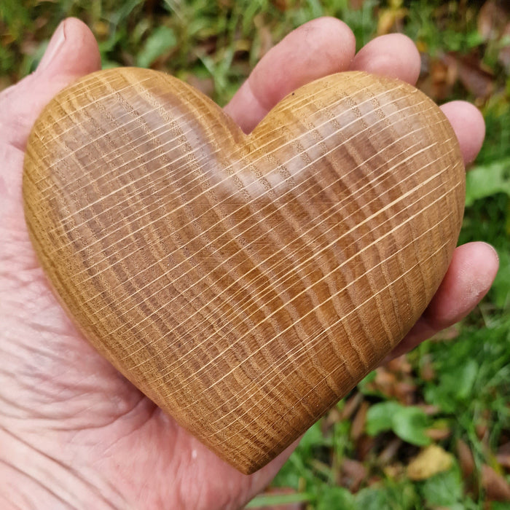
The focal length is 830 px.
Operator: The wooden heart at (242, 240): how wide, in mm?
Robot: Measured across, the wooden heart at (242, 240) comes to 123 millimetres.
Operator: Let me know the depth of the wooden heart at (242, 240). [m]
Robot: The wooden heart at (242, 240) has a depth from the camera of 0.242 metres.
